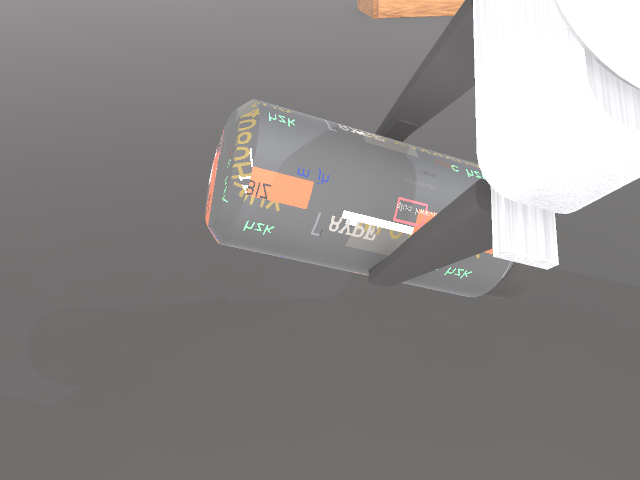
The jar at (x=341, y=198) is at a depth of 26 cm.
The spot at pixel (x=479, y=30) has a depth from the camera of 21 cm.
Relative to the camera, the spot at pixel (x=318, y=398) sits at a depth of 32 cm.
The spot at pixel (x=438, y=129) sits 72 cm from the camera.
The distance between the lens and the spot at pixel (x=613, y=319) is 38 cm.
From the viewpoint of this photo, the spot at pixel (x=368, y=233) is 27 cm away.
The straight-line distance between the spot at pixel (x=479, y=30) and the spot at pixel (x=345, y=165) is 8 cm.
